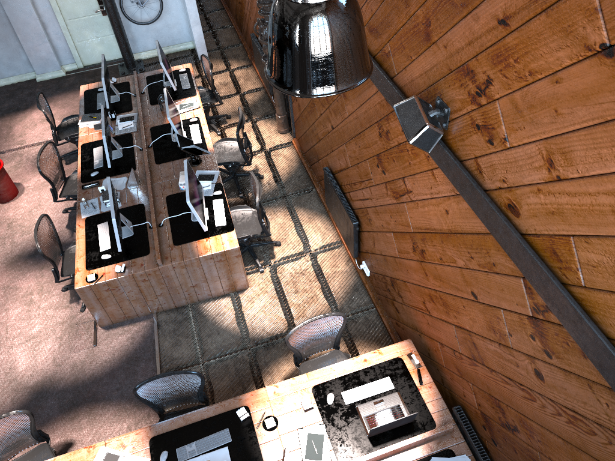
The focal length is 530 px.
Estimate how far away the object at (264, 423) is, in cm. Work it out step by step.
Endpoints: (257, 424), (278, 424)
True size ≈ 17.0 cm
Size in pixels = 278 - 257 = 21 px
Depth = focal length × true size / size in pixels = 530 × 17.0 / 21 = 429.0 cm
